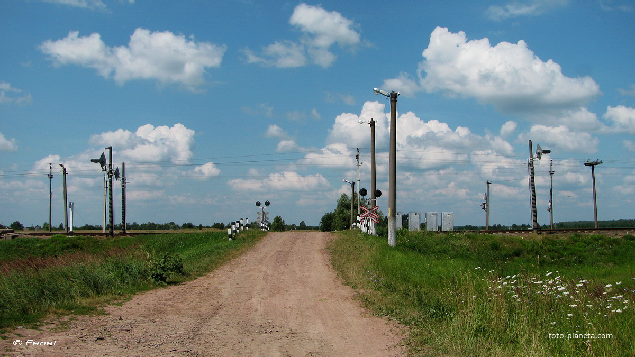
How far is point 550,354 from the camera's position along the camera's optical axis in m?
5.42

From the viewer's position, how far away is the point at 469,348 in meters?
5.87

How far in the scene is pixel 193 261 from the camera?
16.0 meters

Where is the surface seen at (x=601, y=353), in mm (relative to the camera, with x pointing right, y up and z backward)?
(3420, -2110, -5242)

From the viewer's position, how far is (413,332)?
7035mm

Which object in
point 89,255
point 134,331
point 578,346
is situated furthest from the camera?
point 89,255

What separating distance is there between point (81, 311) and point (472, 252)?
67.8 ft

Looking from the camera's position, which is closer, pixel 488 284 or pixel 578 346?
pixel 578 346

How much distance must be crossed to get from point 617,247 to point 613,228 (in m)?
8.62

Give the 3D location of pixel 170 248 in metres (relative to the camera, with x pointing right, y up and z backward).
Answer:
(-8.70, -4.14, -25.78)

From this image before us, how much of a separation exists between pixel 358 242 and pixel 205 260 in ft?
28.4

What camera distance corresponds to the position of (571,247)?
28.7 metres

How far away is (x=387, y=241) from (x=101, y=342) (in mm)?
16014

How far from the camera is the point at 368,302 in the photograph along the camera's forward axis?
31.3 ft

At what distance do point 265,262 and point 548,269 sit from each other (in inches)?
444

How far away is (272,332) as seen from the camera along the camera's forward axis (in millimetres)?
7258

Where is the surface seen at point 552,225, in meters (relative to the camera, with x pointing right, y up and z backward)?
(31.83, -6.32, -59.03)

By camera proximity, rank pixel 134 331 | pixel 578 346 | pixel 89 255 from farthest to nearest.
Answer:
pixel 89 255
pixel 134 331
pixel 578 346

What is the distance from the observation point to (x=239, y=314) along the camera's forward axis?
8.52 metres

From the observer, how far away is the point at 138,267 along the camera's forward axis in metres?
11.7

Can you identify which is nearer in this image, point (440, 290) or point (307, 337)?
point (307, 337)

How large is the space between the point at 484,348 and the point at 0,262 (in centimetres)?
1433
